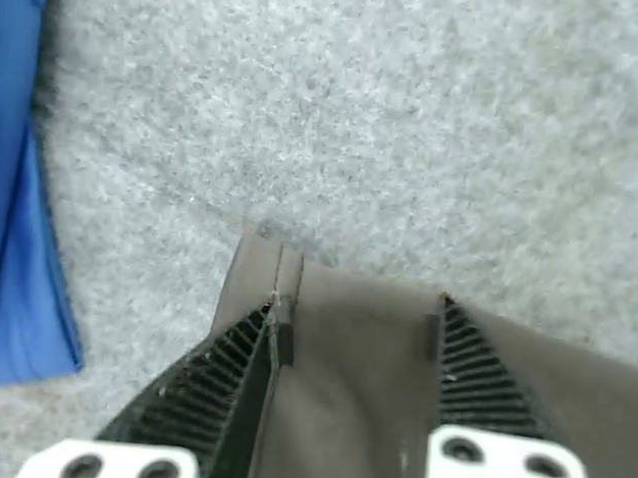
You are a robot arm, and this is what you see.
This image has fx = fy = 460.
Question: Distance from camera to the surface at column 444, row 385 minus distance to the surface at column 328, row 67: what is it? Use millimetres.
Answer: Around -46 millimeters

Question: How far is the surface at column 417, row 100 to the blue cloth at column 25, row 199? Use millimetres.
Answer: Around 118 millimeters

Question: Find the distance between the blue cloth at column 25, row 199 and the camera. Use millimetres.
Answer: Around 131 millimeters

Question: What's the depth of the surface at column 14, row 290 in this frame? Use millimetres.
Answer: Around 135 millimeters

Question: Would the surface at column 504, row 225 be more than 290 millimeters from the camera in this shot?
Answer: No

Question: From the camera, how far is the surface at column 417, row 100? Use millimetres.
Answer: Around 143 millimeters

